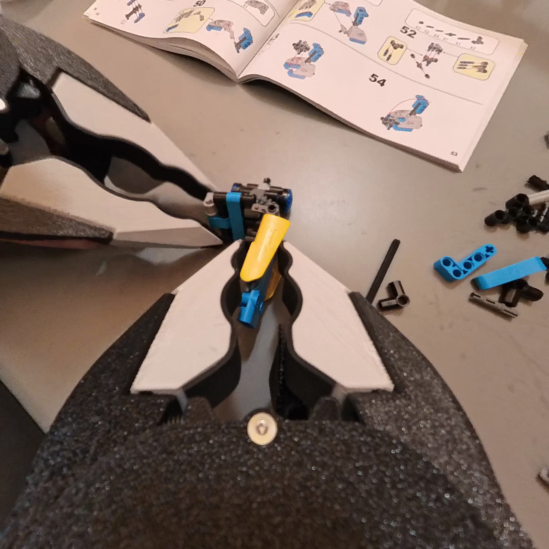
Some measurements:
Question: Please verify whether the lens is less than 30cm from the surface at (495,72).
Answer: Yes.

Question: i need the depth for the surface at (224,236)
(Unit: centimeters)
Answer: 16.4cm.

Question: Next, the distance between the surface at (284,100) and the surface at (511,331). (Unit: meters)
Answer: 0.218m.

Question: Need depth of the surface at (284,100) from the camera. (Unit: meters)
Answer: 0.196m.

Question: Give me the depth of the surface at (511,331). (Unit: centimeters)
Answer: 14.8cm.

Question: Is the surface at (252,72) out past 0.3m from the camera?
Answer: No.

